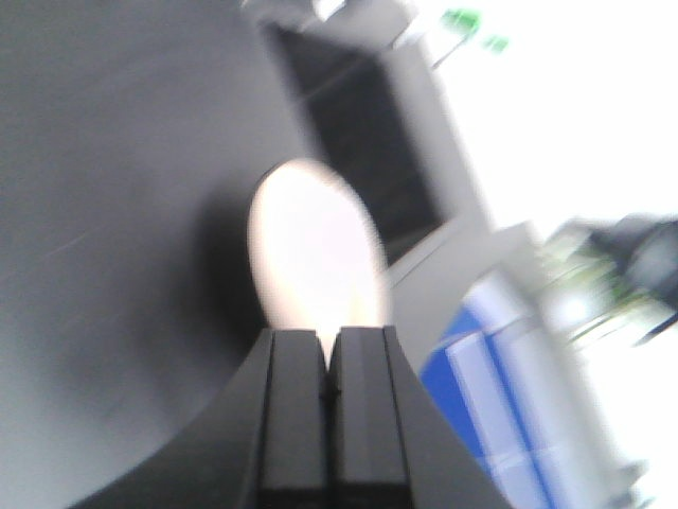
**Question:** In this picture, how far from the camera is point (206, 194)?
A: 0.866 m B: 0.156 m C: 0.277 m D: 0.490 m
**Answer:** D

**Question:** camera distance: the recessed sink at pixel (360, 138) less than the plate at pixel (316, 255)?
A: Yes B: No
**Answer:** B

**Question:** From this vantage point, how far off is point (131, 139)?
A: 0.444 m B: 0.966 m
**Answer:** A

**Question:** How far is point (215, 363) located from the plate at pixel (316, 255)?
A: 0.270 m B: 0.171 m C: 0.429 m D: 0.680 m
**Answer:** B

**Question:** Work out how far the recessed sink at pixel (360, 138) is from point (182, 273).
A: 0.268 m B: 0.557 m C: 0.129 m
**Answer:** B

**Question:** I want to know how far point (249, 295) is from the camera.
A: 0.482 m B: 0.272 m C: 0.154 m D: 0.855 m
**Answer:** A

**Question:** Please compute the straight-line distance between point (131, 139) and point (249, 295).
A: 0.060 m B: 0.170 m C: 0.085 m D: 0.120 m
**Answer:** B

